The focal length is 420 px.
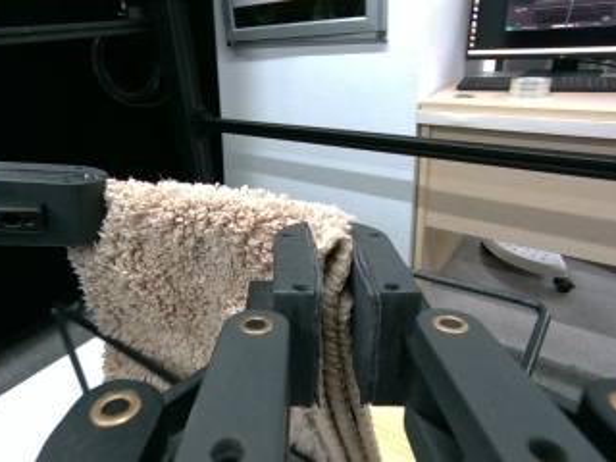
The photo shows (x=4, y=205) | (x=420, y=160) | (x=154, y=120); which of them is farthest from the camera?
(x=154, y=120)

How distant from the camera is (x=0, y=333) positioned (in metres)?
1.42

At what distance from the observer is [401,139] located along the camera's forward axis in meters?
1.01

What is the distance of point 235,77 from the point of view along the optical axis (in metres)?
1.60

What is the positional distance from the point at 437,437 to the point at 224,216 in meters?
0.10

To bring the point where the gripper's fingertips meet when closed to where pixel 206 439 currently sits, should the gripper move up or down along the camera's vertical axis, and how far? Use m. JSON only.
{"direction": "down", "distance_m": 0.016}

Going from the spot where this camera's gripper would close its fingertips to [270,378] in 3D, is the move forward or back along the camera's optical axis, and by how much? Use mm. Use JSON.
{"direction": "back", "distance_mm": 58}

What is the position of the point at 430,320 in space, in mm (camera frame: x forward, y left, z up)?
(71, -20, -15)

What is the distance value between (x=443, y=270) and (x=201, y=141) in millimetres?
1089

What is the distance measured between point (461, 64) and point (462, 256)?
31.20 inches

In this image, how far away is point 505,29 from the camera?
141.2cm

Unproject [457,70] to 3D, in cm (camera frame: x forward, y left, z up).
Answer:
(146.9, -51.6, 55.8)

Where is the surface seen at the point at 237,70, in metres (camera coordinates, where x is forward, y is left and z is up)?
(1.578, 0.268, 0.612)

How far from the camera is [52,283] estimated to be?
152.6 cm

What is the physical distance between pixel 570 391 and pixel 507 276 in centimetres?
56.4

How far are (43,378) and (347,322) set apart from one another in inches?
21.86

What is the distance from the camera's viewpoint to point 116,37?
129.4cm

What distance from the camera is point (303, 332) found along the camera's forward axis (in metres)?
0.08

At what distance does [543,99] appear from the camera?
1.17 metres

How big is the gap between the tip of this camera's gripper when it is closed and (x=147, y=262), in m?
0.08

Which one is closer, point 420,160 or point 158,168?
point 420,160

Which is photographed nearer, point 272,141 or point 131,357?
point 131,357

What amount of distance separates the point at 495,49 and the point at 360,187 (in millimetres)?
657

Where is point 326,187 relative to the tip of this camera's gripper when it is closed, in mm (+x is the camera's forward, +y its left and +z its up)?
(1456, -63, 168)

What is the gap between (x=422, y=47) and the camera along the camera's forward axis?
118.9 cm

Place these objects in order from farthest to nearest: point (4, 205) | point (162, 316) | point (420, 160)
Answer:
point (420, 160)
point (162, 316)
point (4, 205)
